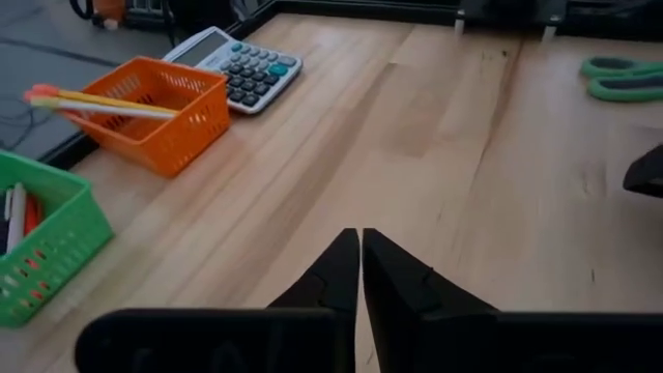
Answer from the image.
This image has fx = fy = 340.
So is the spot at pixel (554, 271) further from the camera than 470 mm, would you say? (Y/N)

N

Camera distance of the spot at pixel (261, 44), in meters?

0.506 m

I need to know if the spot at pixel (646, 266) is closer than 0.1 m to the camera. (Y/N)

N

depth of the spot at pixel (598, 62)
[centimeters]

35.7 cm

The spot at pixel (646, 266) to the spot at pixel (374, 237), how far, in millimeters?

224 mm

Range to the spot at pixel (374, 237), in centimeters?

9.8 cm

